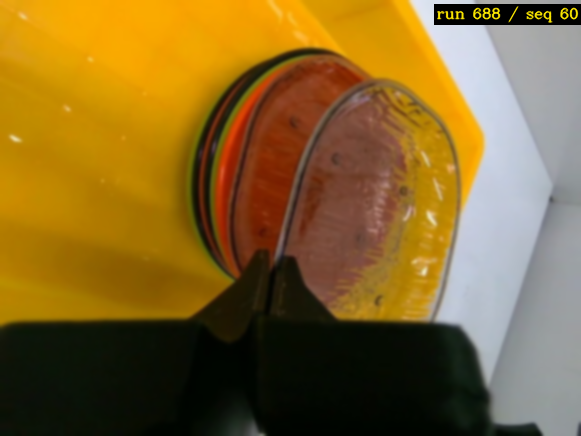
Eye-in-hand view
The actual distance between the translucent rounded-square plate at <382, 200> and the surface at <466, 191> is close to 14.9 centimeters.
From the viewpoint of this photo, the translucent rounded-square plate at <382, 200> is 21.7 centimeters away.
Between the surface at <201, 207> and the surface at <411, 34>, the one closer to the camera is the surface at <201, 207>.
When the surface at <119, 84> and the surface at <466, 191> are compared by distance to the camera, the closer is the surface at <119, 84>.
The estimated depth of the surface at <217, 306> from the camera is 8.9 centimeters.
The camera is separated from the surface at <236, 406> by 6.4 centimeters.
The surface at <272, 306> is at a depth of 8.9 centimeters.
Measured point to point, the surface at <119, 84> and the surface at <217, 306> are 13.5 centimeters apart.
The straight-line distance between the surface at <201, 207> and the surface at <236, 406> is 13.4 centimeters.
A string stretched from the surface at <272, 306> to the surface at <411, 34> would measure 21.5 centimeters.
